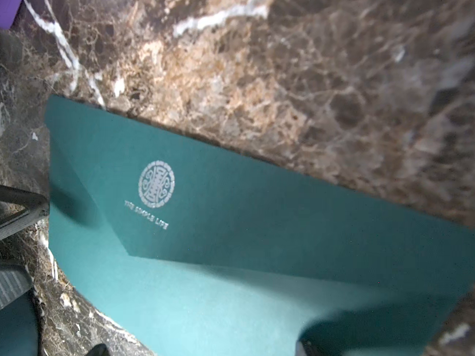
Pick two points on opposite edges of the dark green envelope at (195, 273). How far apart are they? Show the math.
True size ≈ 21.9 cm
Edges: (49, 226), (423, 346)
Size in the image = √((423 - 49)² + (346 - 226)²) = 393 px
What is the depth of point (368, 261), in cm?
7.9
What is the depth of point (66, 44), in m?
0.15
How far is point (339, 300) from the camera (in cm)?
8.5
